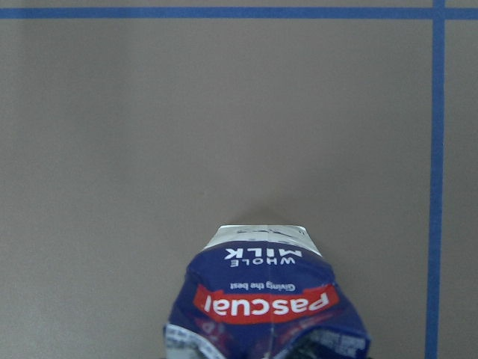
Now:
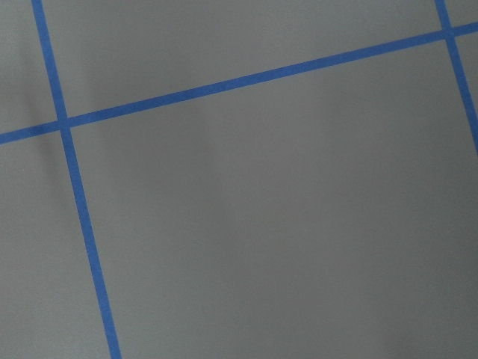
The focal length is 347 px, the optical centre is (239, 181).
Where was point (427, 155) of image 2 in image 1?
[368, 147]
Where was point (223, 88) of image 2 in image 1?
[158, 12]
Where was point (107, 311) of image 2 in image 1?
out of view
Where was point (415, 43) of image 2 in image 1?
[392, 13]
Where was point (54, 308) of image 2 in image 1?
out of view
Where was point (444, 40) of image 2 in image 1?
[428, 18]
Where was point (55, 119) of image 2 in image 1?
out of view
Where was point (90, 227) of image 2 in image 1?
out of view
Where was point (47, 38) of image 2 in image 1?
out of view
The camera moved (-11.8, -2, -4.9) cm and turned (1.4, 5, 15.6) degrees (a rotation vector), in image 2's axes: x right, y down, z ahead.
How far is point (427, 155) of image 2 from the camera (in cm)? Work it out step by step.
Same point in image 1: (368, 147)
Lens distortion: small
Without the rotation = (368, 147) rotated by (-1.4, -5, -15.6) degrees = (322, 128)
Parallax in x = 322 - 427 = -105 px
Pixels from centre = 322 - 239 = 83 px
Depth = (focal length * move right - pixels from centre * move ahead) / parallax = (347 * (-11.8) - 83 * (-4.9)) / (-105) = (-4094.6 - (-406.7)) / (-105) = -3687.9 / (-105) = 35.1 cm
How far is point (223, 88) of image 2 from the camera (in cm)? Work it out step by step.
Same point in image 1: (158, 12)
Lens distortion: small
Without the rotation = (158, 12) rotated by (-1.4, -5, -15.6) degrees = (84, 50)
Parallax in x = 84 - 223 = -139 px
Pixels from centre = 84 - 239 = -155 px
Depth = (focal length * move right - pixels from centre * move ahead) / parallax = (347 * (-11.8) - (-155) * (-4.9)) / (-139) = (-4094.6 - 759.5) / (-139) = -4854.1 / (-139) = 34.9 cm
